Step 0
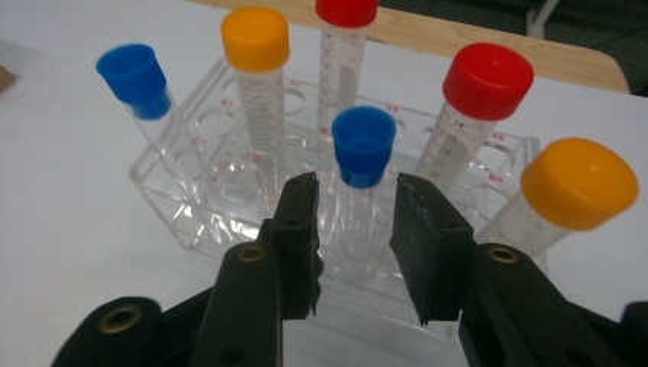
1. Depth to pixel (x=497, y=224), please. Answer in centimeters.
10.0 centimeters
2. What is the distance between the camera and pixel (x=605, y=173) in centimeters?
7.3 centimeters
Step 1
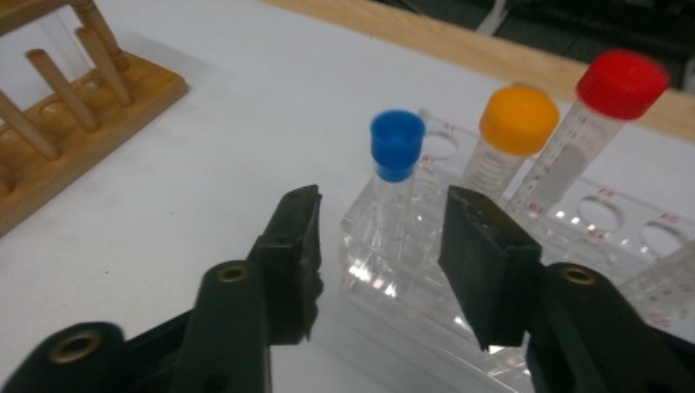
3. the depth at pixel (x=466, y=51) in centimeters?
36.3 centimeters
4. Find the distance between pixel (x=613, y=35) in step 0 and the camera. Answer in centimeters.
143.6 centimeters
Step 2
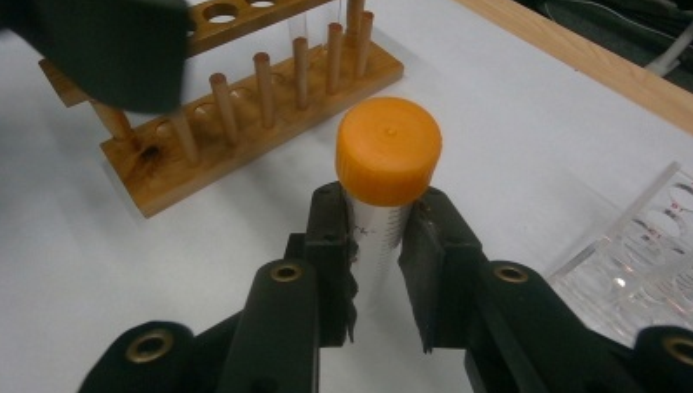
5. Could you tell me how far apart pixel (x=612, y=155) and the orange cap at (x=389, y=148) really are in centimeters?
32.2 centimeters
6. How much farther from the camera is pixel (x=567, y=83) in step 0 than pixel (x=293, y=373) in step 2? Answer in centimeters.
23.4 centimeters
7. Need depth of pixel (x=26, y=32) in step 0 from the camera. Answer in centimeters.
28.7 centimeters
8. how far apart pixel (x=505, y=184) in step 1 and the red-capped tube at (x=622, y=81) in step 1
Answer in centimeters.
4.5 centimeters
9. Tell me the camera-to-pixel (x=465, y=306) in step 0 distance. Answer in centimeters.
7.3 centimeters
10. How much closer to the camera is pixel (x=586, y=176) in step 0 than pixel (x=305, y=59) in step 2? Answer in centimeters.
18.2 centimeters
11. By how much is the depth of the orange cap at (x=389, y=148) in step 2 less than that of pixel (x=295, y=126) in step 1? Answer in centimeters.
21.0 centimeters
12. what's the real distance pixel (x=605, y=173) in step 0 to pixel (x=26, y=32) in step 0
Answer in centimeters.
40.6 centimeters
